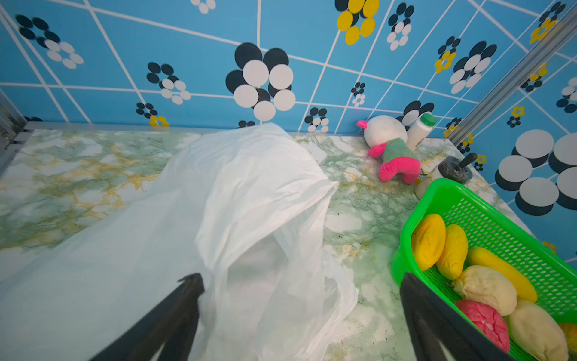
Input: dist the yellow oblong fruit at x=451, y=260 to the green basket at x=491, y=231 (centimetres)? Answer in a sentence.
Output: The vector from the yellow oblong fruit at x=451, y=260 to the green basket at x=491, y=231 has a length of 12.4 centimetres.
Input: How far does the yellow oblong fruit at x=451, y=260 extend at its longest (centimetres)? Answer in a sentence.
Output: The longest visible dimension of the yellow oblong fruit at x=451, y=260 is 10.1 centimetres.
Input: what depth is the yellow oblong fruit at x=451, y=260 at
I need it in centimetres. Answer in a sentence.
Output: Looking through the camera, the yellow oblong fruit at x=451, y=260 is about 36.4 centimetres away.
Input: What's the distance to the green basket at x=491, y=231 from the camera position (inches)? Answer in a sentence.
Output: Measured from the camera, the green basket at x=491, y=231 is 16.0 inches away.
